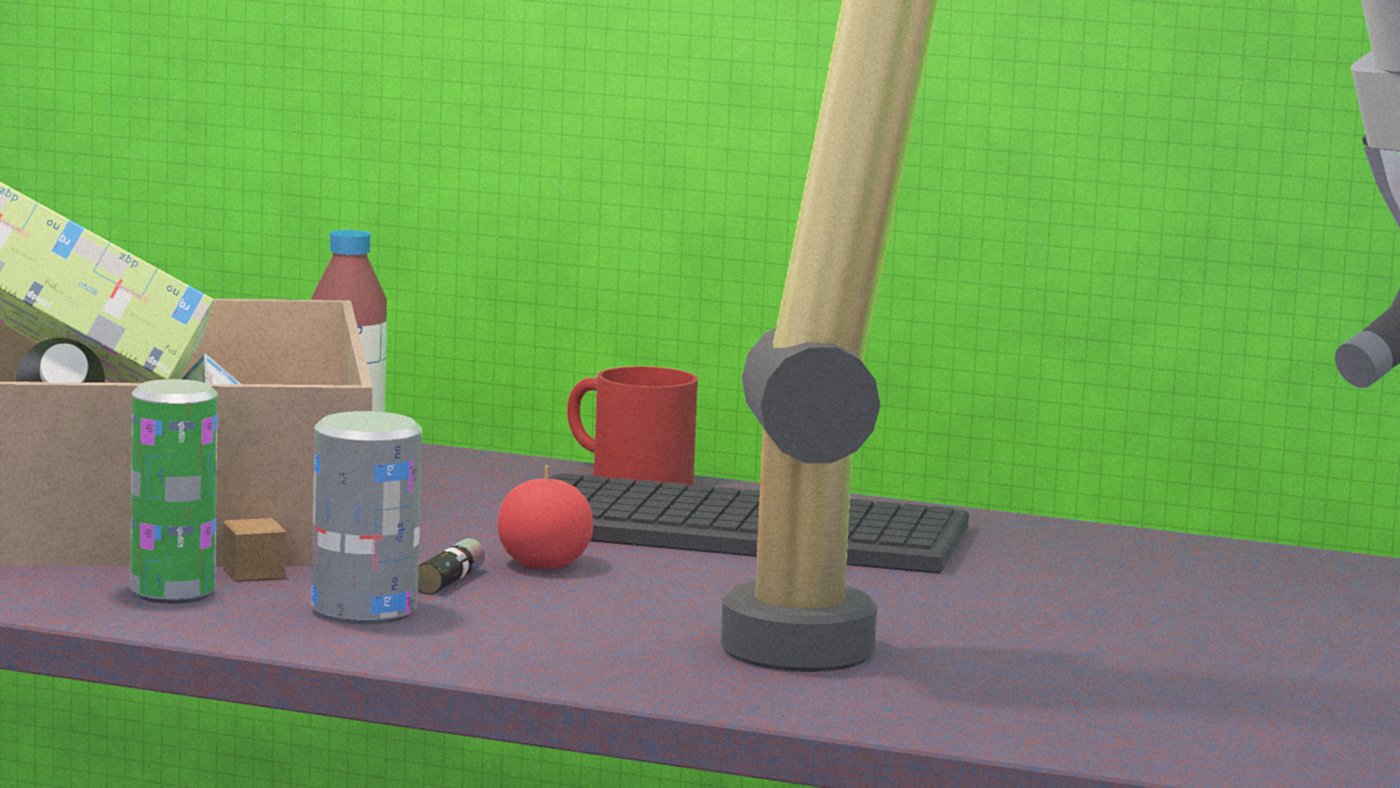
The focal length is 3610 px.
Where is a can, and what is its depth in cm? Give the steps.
Location: (173, 491)
Edges: (172, 603), (174, 379)
Size in pixels = sqrt((174 - 172)^2 + (603 - 379)^2) = 224 px
True size ≈ 14.0 cm
Depth = focal length * true size / size in pixels = 3610 * 14.0 / 224 = 225.6 cm
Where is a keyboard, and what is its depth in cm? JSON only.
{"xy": [737, 522], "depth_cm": 245.2}
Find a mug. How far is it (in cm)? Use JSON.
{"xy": [640, 423], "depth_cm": 257.9}
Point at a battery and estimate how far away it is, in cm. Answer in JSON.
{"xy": [450, 566], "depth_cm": 231.2}
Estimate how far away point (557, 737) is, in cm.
209.5
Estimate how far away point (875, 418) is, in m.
2.15
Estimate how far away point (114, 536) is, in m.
2.34
